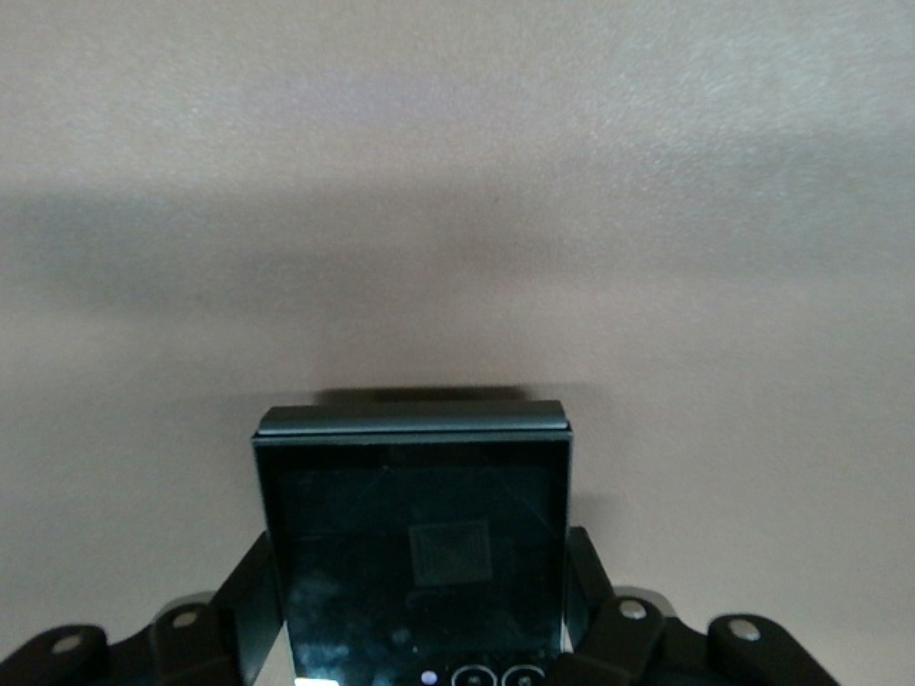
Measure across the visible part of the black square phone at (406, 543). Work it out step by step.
True size ≈ 7.1 cm
Opposite edges: (273, 543), (564, 543)
Size in the image = 564 − 273 = 291 px
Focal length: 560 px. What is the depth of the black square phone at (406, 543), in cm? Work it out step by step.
Depth = focal length × true size ÷ size in the image = 560 × 7.1 ÷ 291 = 13.7 cm
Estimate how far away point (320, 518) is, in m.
0.132
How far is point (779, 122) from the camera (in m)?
0.127
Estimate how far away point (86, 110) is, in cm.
12.9
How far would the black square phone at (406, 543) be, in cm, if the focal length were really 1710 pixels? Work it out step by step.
Depth = focal length × true size ÷ size in the image = 1710 × 7.1 ÷ 291 = 41.7 cm
